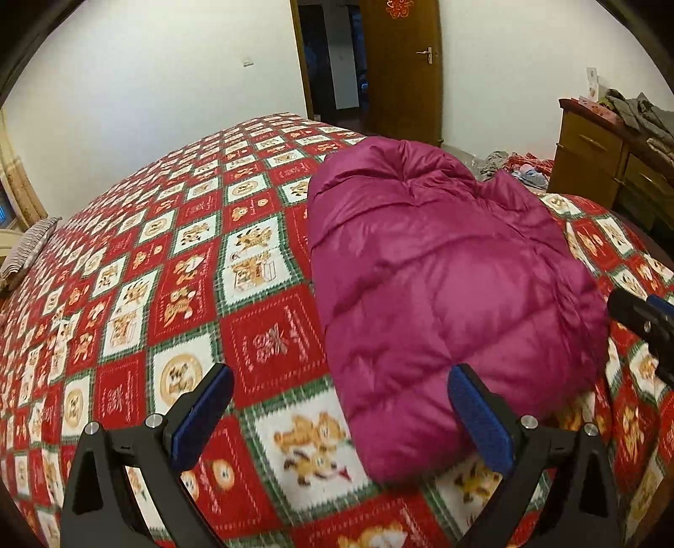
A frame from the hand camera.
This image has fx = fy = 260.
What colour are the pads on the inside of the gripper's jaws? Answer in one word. Blue
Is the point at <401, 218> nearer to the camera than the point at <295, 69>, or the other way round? The point at <401, 218>
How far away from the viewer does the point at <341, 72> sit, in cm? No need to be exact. 273 cm
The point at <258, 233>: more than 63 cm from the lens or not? No
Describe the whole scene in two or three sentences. This is a bedroom where a puffy quilted garment lies folded on a bed with a checked cover showing cartoon bears. Dark gripper jaws with blue pads reach in from the bottom and right edges. Behind the bed are pale walls, an open wooden door, and a wooden cabinet with cloth piled on top.
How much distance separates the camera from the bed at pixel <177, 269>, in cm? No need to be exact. 28 cm
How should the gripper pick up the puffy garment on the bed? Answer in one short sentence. Pinch a thick fold of the fabric gently but firmly, then lift slowly so it doesn't slip or snag.
